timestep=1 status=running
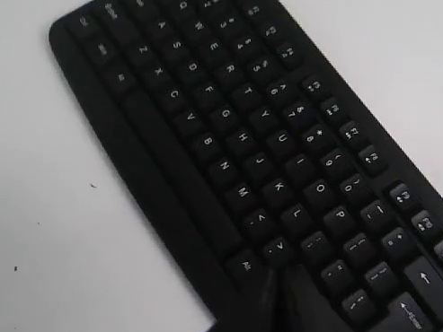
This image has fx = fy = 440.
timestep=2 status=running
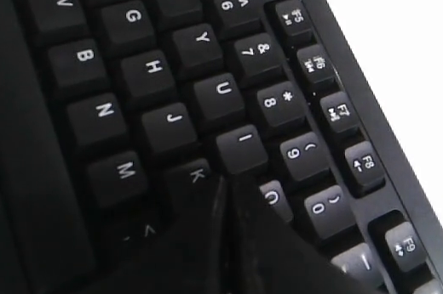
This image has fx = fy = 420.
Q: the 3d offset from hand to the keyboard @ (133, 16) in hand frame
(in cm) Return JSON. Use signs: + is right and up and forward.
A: {"right_cm": -3.1, "up_cm": 5.4, "forward_cm": 4.0}
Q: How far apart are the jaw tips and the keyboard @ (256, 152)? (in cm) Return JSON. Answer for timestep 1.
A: {"result_cm": 15.6}
